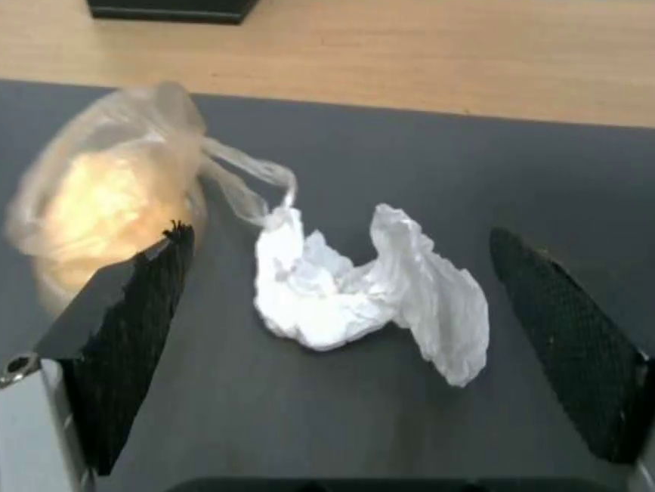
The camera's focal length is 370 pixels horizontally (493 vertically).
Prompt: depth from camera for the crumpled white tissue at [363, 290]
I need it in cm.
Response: 17.4 cm

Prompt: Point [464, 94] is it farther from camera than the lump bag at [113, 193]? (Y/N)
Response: Y

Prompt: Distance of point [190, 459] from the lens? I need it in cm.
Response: 15.0 cm

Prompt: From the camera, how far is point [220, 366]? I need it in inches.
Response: 6.8 in

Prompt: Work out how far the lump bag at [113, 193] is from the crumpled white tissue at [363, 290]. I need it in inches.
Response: 4.8 in

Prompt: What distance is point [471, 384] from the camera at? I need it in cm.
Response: 17.5 cm

